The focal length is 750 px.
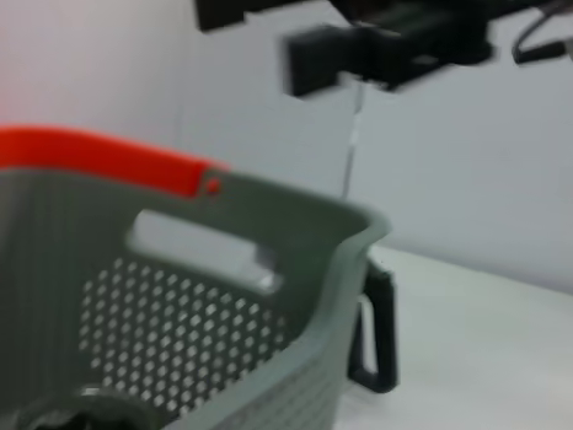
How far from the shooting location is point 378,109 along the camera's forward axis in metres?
0.941

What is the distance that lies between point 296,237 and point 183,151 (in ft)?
0.888

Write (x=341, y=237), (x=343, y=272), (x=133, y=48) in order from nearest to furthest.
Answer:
(x=343, y=272)
(x=341, y=237)
(x=133, y=48)

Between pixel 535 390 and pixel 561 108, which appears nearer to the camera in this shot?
pixel 535 390

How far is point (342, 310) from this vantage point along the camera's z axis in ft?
1.050

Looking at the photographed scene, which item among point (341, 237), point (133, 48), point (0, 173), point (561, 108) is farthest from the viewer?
point (561, 108)

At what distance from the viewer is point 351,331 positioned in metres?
0.351

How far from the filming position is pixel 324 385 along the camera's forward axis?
0.338 m

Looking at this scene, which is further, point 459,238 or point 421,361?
point 459,238

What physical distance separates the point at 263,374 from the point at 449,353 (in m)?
0.429

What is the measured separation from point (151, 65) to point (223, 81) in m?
0.101

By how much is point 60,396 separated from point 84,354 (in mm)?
29

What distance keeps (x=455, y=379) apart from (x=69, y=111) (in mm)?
369

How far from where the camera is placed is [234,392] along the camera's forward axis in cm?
25.7

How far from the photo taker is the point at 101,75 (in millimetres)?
541

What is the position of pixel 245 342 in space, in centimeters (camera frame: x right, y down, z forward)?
(-2.4, 7.4, 43.1)

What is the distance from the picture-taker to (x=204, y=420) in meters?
0.240

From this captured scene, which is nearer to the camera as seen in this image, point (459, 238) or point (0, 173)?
point (0, 173)

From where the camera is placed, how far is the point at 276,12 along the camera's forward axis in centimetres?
72.8

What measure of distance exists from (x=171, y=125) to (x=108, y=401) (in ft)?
0.797

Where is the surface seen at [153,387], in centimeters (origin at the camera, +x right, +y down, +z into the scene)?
(-8.4, 10.9, 47.1)

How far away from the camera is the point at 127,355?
47.8cm

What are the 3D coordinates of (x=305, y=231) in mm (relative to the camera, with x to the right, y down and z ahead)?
(10, 9, 397)
